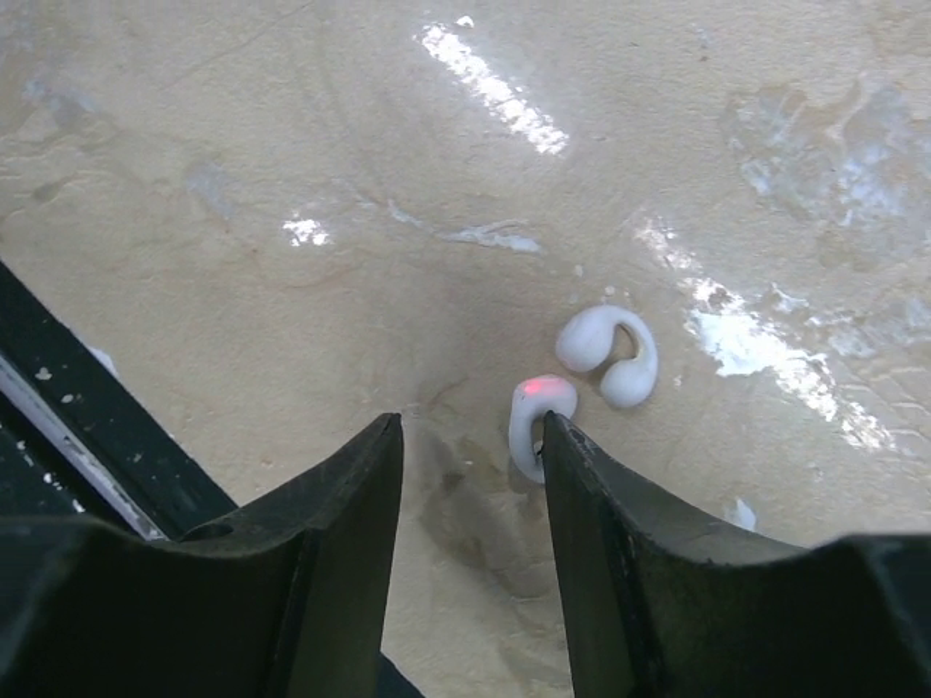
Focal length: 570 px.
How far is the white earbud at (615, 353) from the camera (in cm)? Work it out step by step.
Actual size ≈ 2.8 cm
Edges: (573, 317), (654, 386)
Size in the image = √((654 - 573)² + (386 - 317)²) = 106 px
Depth = focal length · actual size / size in the image = 570 · 2.8 / 106 = 15.1 cm
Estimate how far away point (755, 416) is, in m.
0.151
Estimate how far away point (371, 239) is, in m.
0.167
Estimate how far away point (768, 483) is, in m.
0.152
